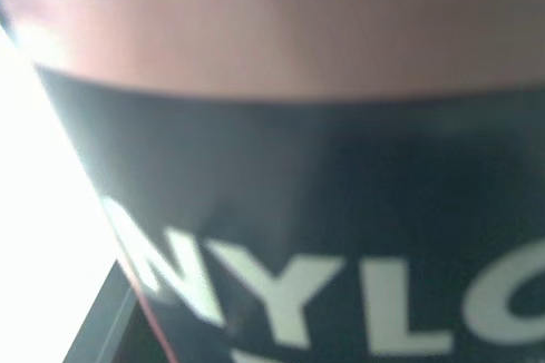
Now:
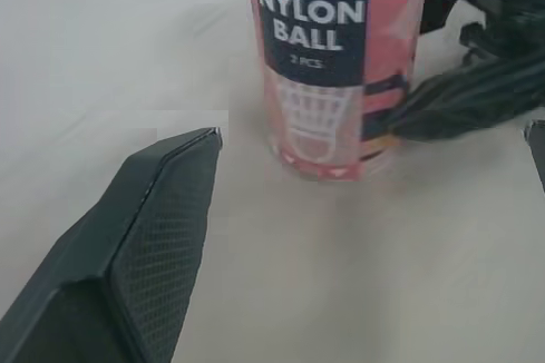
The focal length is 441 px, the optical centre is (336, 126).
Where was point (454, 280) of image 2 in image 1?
out of view
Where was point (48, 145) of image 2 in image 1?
out of view
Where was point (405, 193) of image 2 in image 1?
out of view
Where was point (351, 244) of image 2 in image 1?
out of view
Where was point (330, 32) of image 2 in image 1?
moved
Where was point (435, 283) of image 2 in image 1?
out of view
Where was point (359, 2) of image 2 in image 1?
moved
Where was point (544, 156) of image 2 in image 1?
on the gripper
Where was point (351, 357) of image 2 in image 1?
out of view
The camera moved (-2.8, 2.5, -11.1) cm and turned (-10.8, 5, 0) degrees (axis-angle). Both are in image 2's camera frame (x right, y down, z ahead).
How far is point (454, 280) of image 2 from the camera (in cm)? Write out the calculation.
In image 1: out of view, so can't triangulate
Depth ≈ 17.0 cm
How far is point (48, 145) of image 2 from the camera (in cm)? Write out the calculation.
In image 1: out of view, so can't triangulate
Depth ≈ 22.6 cm
